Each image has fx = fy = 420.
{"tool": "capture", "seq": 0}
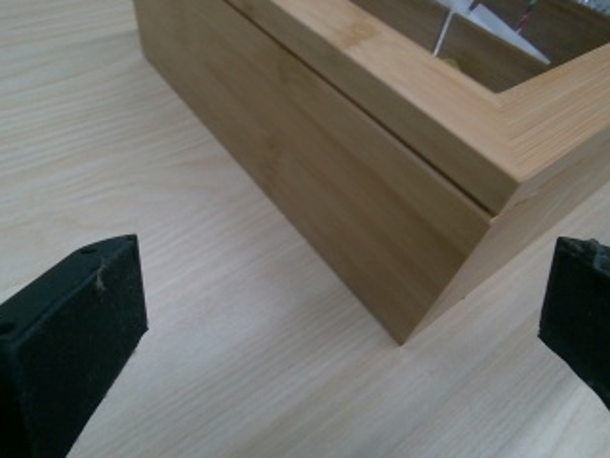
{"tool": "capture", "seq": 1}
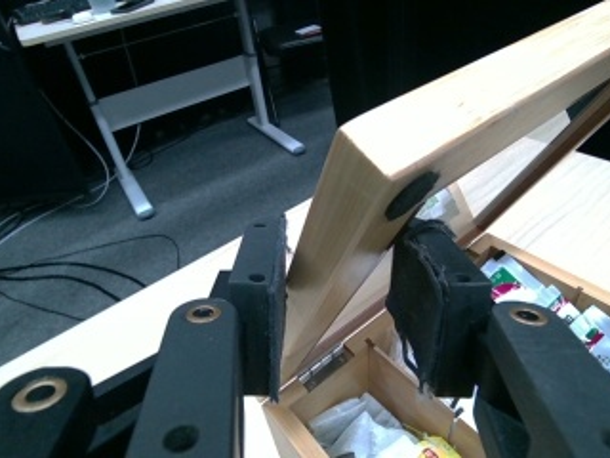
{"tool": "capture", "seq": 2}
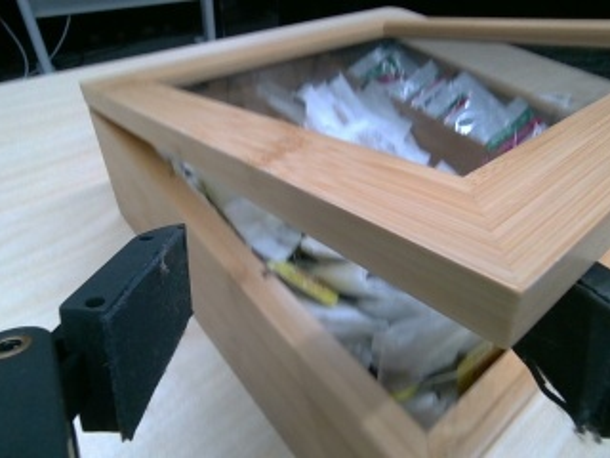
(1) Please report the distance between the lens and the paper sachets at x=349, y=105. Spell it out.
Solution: Twenty-six centimetres.
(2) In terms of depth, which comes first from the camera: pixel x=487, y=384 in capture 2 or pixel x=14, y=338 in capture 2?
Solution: Pixel x=14, y=338 in capture 2.
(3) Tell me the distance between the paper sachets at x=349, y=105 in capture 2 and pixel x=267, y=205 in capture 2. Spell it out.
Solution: Nineteen centimetres.
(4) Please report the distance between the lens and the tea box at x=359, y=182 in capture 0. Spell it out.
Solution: Thirteen centimetres.
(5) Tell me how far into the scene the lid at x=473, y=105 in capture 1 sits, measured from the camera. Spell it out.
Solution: Seven centimetres.
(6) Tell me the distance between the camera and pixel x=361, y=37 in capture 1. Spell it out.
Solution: One hundred forty-four centimetres.
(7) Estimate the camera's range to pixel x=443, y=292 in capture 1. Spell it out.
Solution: Eight centimetres.
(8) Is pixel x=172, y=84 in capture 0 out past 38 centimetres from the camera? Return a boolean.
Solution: False
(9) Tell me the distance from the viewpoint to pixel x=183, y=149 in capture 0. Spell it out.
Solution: Twenty-one centimetres.
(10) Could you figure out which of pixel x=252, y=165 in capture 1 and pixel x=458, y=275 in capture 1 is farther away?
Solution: Pixel x=252, y=165 in capture 1.
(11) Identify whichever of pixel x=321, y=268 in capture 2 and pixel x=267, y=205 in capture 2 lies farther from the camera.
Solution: Pixel x=321, y=268 in capture 2.
